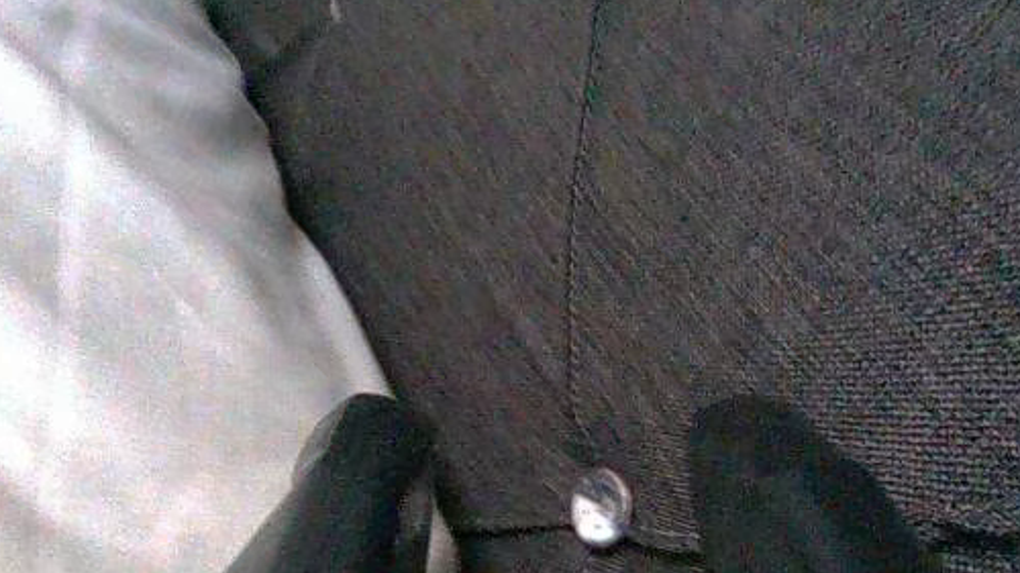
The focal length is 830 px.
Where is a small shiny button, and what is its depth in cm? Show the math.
Location: (598, 504)
Endpoints: (600, 467), (600, 549)
Size in the image = 549 − 467 = 82 px
Actual size ≈ 1.8 cm
Distance = focal length × actual size / size in the image = 830 × 1.8 / 82 = 18.2 cm
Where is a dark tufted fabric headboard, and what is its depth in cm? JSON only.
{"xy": [823, 155], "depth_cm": 13.5}
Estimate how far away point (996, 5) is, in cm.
11.7
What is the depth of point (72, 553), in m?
0.128
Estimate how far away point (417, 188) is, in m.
0.251
